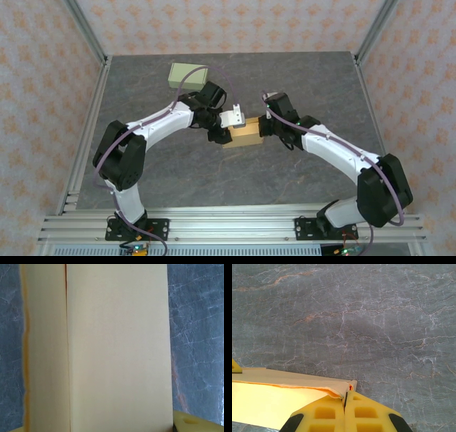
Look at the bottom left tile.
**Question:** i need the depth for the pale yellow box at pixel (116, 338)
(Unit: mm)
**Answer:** roughly 73 millimetres

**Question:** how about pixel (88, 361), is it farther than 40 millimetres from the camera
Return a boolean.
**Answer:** true

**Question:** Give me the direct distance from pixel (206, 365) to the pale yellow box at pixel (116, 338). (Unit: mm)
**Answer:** roughly 129 millimetres

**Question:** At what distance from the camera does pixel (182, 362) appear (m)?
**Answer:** roughly 0.175 metres

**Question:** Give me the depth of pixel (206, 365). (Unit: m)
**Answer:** roughly 0.174 metres

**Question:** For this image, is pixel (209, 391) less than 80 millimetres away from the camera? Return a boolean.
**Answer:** false

